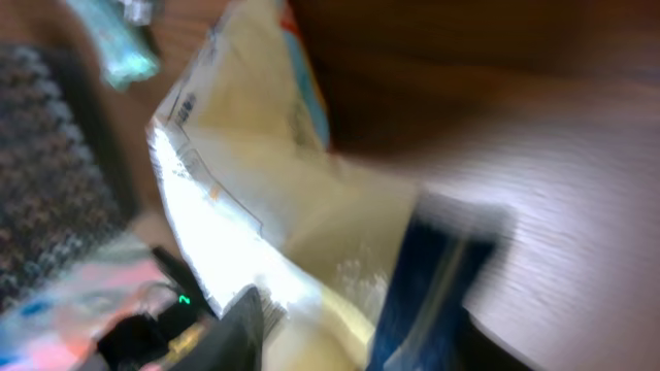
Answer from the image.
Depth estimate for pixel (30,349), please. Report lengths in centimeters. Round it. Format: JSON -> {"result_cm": 97}
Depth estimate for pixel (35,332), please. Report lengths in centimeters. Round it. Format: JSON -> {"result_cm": 96}
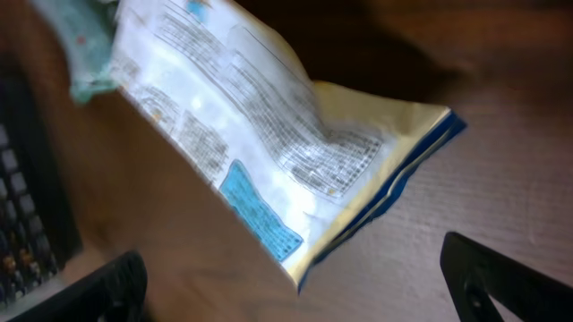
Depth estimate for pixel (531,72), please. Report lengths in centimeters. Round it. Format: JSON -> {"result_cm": 12}
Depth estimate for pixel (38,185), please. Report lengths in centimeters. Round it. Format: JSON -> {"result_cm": 45}
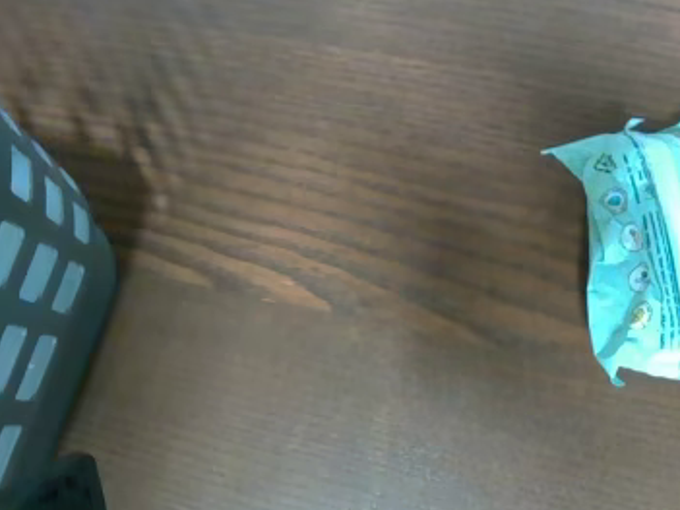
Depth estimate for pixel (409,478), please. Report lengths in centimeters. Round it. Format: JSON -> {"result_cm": 27}
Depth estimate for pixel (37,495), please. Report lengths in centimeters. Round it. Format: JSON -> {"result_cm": 9}
